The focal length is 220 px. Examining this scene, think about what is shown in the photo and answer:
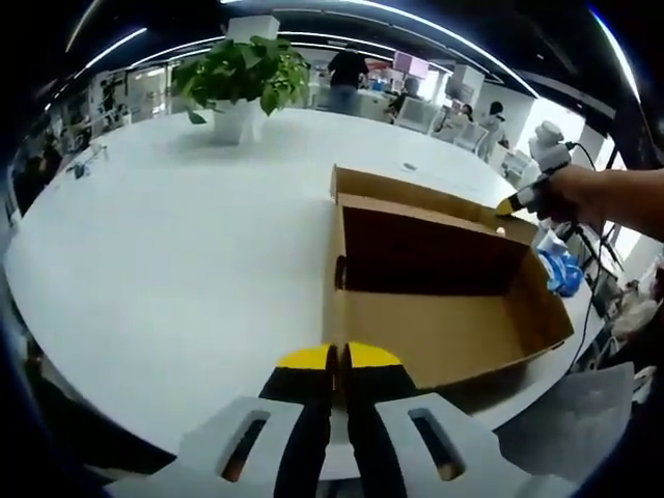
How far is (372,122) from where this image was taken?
36.11 inches

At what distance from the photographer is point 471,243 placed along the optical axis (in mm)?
218

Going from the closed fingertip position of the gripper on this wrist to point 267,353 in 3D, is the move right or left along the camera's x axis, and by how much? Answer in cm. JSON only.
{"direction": "left", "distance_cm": 6.4}

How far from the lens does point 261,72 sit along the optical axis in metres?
0.348

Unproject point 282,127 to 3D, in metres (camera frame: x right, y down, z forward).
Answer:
(-0.194, -0.405, 0.641)

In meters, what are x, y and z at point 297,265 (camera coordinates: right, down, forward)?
(-0.051, 0.021, 0.254)

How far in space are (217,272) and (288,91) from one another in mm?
483

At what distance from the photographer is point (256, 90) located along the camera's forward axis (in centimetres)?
36.3

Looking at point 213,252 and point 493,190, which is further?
point 493,190

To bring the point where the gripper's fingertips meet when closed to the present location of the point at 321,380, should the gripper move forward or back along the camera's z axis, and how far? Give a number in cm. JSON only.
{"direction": "back", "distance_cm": 5.1}

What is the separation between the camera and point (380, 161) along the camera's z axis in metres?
0.543

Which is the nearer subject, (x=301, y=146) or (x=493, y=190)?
(x=301, y=146)

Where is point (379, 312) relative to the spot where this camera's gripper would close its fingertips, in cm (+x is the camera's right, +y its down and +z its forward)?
(4.2, 1.6, 8.9)

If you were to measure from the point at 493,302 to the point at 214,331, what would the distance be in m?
0.345

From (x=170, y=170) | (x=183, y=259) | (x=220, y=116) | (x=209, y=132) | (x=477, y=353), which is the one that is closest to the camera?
(x=477, y=353)

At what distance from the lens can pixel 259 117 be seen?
19.22 inches

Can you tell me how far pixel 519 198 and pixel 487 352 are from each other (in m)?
0.235

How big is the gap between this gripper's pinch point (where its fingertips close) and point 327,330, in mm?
87

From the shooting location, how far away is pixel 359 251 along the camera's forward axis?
0.733ft

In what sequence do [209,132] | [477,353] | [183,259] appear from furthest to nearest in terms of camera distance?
[209,132]
[183,259]
[477,353]

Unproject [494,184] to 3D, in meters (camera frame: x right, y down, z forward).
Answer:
(0.636, -0.260, 0.712)

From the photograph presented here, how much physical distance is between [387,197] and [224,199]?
0.880 ft

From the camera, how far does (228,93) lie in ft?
1.144

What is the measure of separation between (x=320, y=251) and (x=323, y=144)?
0.406m

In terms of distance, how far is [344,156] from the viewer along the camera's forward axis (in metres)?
0.520

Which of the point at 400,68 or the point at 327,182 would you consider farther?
the point at 400,68

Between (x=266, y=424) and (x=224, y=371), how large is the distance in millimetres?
143
